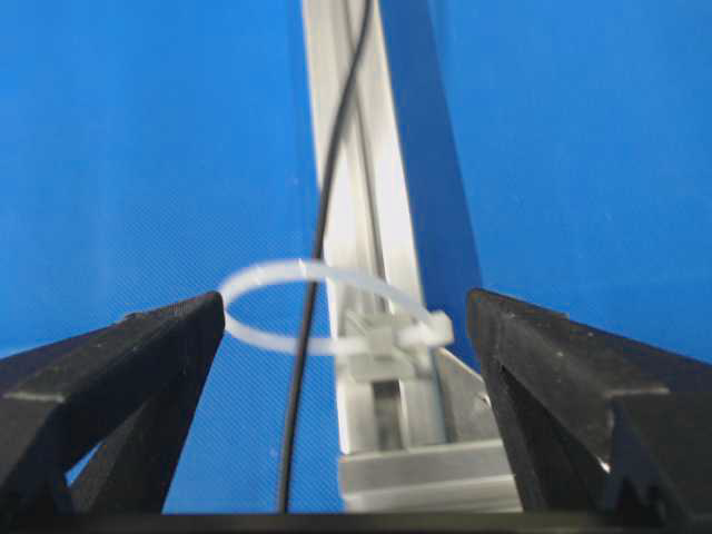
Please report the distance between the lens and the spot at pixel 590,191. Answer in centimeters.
26.7 cm
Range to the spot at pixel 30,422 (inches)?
3.0 in
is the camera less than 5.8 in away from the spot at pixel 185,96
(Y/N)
N
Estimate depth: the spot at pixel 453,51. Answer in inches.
12.0 in
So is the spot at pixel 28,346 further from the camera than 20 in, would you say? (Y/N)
N
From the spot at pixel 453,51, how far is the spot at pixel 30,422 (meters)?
0.265 m
